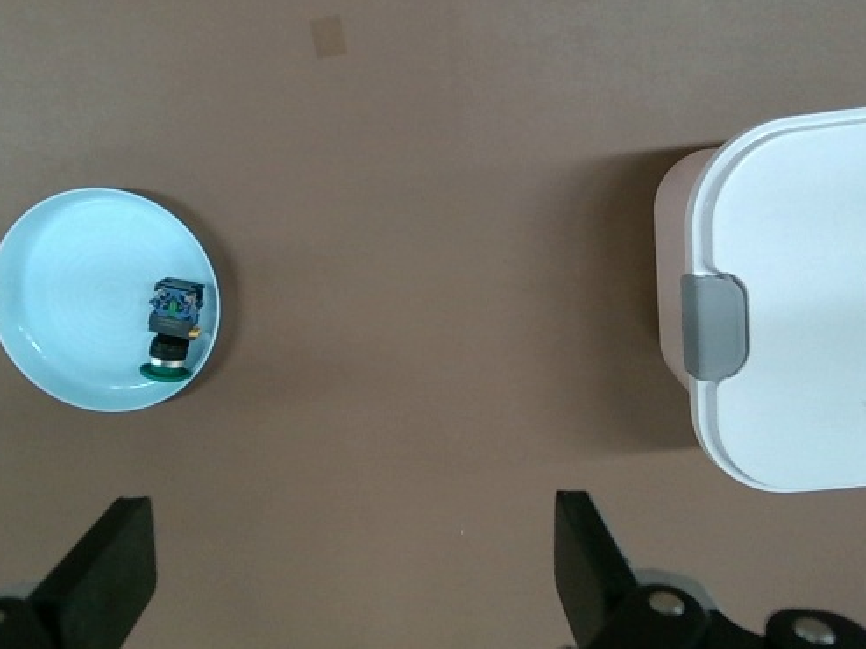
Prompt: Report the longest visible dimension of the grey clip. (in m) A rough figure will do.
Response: About 0.07 m.

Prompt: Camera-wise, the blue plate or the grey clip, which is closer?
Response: The closer one is the grey clip.

